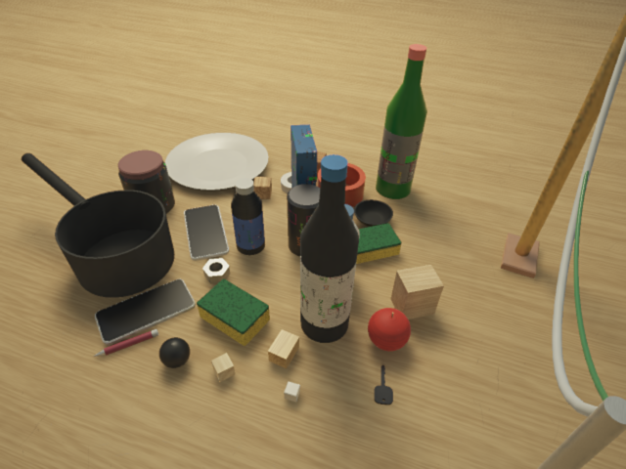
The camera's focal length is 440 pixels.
> Measure the nut @ [214, 267] to the surface at [164, 307], straight line. Answer in cm. Tell me briefly.
Around 11 centimeters.
> Please report the distance between the lens and the pen @ [128, 343]. Answer in cm. Tell me briefly.
The depth is 65 centimeters.
> Distance of the sponge @ [234, 312] from the lens, in cm? Tell me briefly.
Somewhere near 66 centimeters.
> Checking: how far is the nut @ [214, 267] from my camera right now, in cm? Tell me briefly.
I'd estimate 77 centimeters.
> Can you tell how far the ball @ [174, 353] is from the camera, in cm? Tell me briefly.
Depth: 61 centimeters.
> I'd like the distance from the camera to the surface at [148, 177]. Answer in cm. Tell me briefly.
I'd say 81 centimeters.
> How far is the surface at [135, 275] from where the picture was taken, in cm? Tell me briefly.
71 centimeters.
> please estimate depth for the surface at [207, 374]
Answer in cm. Tell me briefly.
About 63 centimeters from the camera.
